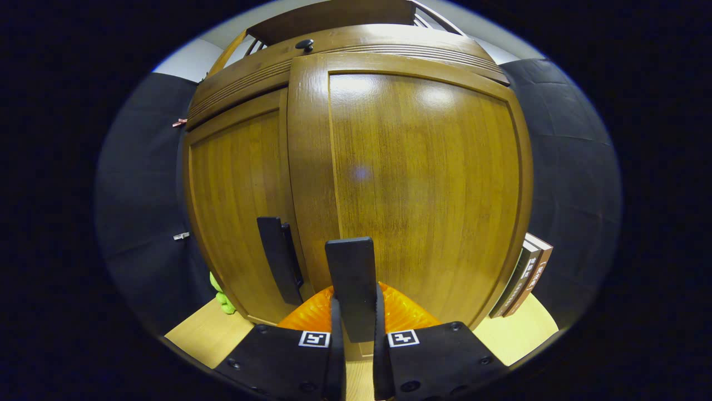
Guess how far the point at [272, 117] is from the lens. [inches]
Approx. 6.9 in.
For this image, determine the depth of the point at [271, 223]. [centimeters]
Approx. 17.4 cm.
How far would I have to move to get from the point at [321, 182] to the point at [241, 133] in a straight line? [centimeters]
Approx. 15.6 cm.
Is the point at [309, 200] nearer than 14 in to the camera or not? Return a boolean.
True
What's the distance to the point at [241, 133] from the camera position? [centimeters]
Approx. 18.2 cm.
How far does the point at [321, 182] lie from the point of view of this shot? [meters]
Approx. 0.148 m.
